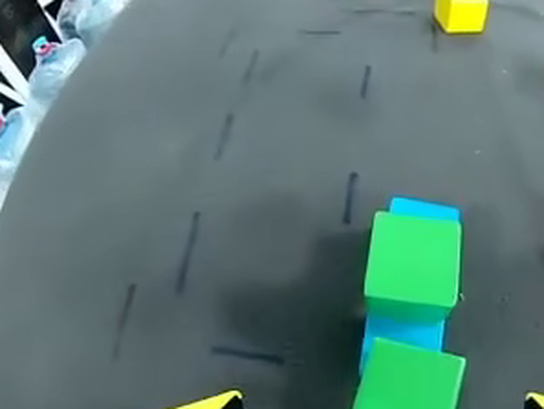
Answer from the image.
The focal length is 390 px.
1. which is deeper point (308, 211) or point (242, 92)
point (242, 92)
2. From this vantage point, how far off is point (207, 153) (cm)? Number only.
24.1
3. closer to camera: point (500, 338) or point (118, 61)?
point (500, 338)
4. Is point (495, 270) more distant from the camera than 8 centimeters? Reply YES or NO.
YES
